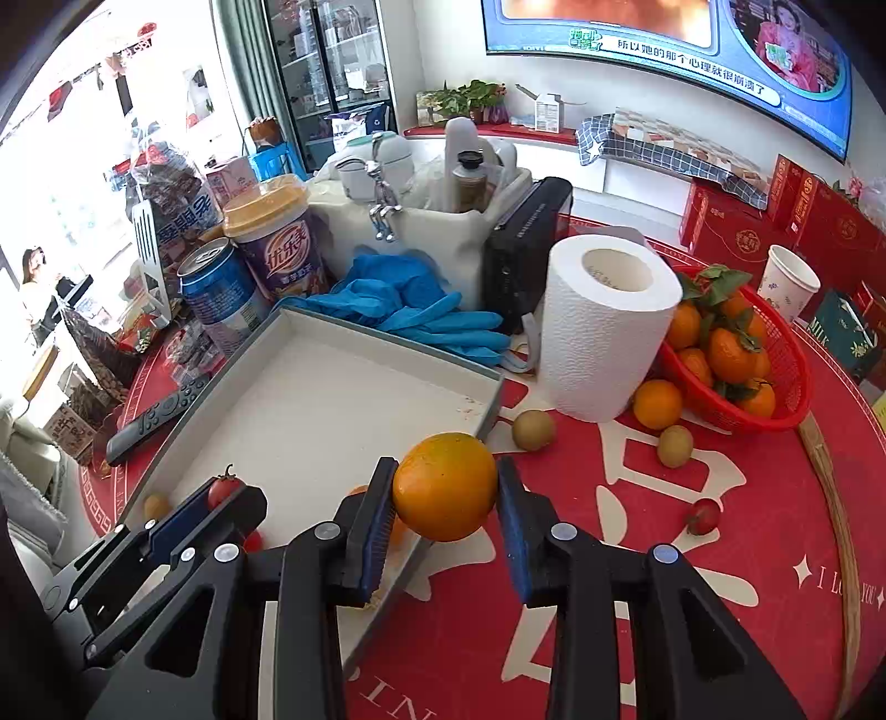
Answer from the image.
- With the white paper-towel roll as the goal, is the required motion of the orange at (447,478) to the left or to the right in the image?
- right
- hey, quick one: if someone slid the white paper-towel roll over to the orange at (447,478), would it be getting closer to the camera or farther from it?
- closer
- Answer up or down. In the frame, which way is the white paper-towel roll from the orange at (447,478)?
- up
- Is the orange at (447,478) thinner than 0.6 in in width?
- no
